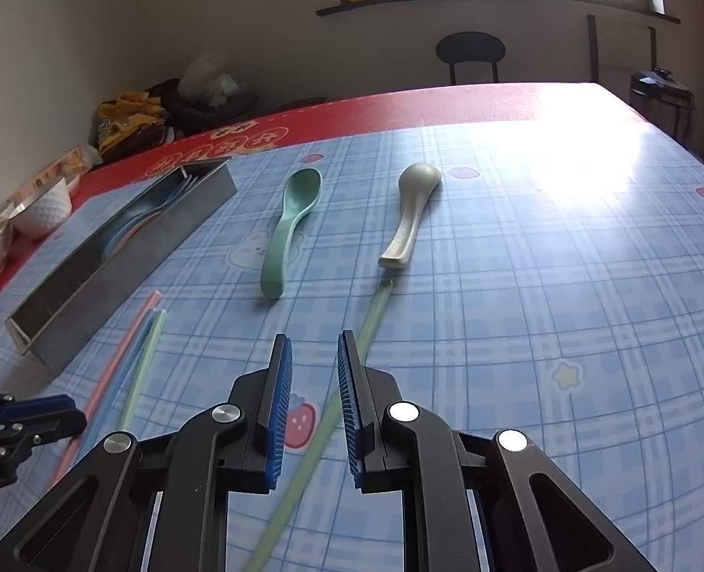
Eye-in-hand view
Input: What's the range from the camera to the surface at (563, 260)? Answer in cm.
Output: Approximately 19.7 centimeters.
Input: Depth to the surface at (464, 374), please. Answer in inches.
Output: Approximately 6.4 inches.
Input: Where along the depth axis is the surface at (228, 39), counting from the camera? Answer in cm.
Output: Approximately 106.5 centimeters.
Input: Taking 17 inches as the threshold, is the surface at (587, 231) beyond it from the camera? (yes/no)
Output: No.
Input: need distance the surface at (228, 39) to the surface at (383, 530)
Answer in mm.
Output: Approximately 1498 millimeters.
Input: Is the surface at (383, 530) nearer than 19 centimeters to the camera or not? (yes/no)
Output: Yes.
